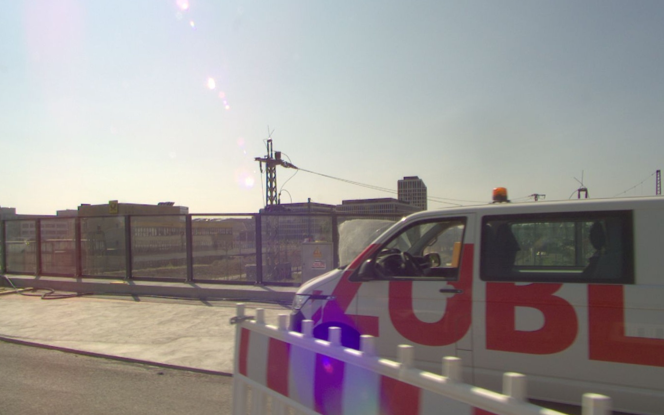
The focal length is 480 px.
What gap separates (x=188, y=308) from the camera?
410 inches

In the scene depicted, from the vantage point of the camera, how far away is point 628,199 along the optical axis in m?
4.29

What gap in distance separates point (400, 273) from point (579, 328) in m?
1.88

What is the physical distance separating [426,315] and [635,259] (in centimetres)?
167

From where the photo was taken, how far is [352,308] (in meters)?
4.94

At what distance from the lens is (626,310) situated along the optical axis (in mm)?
3905

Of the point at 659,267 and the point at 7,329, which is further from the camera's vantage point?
the point at 7,329

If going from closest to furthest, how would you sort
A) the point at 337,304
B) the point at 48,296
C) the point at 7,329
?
1. the point at 337,304
2. the point at 7,329
3. the point at 48,296

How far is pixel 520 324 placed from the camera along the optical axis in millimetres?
4218

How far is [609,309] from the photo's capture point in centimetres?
398

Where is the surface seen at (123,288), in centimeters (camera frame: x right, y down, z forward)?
(-562, 208, 1230)

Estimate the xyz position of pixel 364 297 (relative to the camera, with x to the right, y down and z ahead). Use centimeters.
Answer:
(32, 88, 488)

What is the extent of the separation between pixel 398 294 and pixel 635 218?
6.54 feet

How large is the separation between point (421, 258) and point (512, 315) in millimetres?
1883

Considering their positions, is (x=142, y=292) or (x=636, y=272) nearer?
(x=636, y=272)

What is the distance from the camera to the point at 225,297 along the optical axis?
38.3ft

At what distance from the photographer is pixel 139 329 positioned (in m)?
8.16

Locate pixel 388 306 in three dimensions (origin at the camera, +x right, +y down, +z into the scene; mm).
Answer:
(545, 944, 4767)

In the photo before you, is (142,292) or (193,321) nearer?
(193,321)

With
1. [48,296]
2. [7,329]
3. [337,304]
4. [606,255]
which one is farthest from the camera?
[48,296]

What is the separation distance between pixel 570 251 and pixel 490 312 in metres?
0.80

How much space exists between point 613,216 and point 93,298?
37.0 feet

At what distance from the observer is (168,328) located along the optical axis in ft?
27.4
